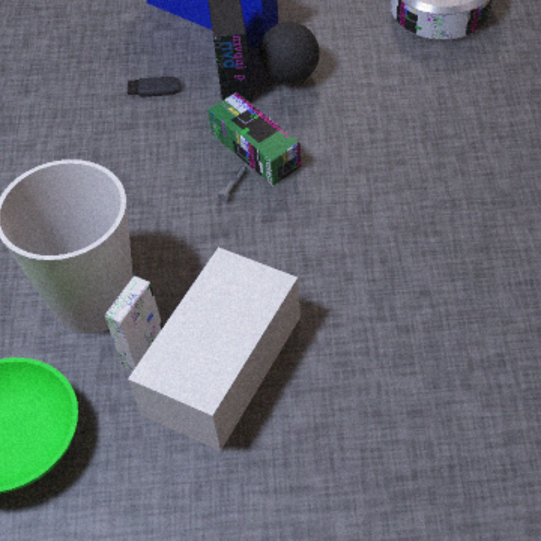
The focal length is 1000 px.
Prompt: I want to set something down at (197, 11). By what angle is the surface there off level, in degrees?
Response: ~90°

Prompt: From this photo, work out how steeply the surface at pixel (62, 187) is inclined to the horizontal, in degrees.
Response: ~83°

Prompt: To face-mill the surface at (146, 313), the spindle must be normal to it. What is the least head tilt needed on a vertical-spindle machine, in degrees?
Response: ~90°

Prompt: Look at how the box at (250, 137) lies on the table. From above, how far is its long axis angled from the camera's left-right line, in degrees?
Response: ~50°

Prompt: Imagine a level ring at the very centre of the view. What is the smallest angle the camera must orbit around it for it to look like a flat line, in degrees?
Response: ~53°

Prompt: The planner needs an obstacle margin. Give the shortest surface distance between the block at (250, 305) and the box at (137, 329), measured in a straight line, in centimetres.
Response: ~1.7cm

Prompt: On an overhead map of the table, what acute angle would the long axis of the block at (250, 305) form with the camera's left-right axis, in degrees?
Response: ~62°

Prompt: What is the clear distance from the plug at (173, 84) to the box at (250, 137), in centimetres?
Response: ~5.3cm

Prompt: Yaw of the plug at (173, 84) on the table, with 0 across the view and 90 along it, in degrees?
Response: ~2°

